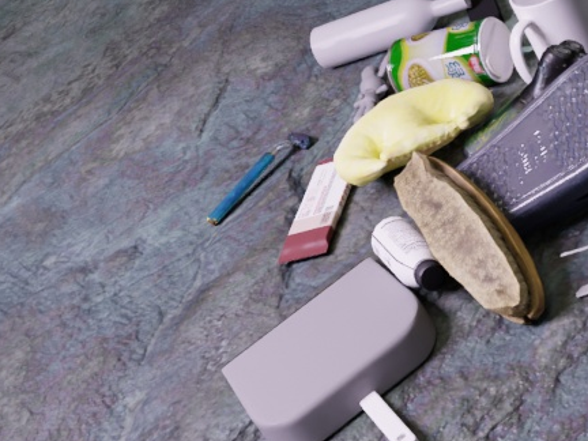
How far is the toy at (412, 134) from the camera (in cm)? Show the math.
Edge pixels: (335, 167), (490, 90)
Physical span across the line of sight ≈ 16.8 cm
Apparent span = sqrt((490 - 335)^2 + (167 - 90)^2) = 173 px
Focal length ≈ 1250 px
Distance = focal length * physical span / apparent span = 1250 * 16.8 / 173 = 121.4 cm
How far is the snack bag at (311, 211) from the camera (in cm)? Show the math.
Edge pixels: (329, 159), (287, 264)
Physical span across the line of sight ≈ 11.1 cm
Apparent span = sqrt((329 - 287)^2 + (264 - 159)^2) = 113 px
Distance = focal length * physical span / apparent span = 1250 * 11.1 / 113 = 122.8 cm
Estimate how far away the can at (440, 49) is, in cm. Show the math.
Edge pixels: (382, 64), (509, 48)
Physical span across the line of sight ≈ 13.3 cm
Apparent span = sqrt((509 - 382)^2 + (64 - 48)^2) = 128 px
Distance = focal length * physical span / apparent span = 1250 * 13.3 / 128 = 129.9 cm
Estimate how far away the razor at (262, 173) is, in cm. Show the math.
Edge pixels: (206, 220), (308, 133)
Physical span across the line of sight ≈ 14.4 cm
Apparent span = sqrt((308 - 206)^2 + (220 - 133)^2) = 134 px
Distance = focal length * physical span / apparent span = 1250 * 14.4 / 134 = 134.3 cm
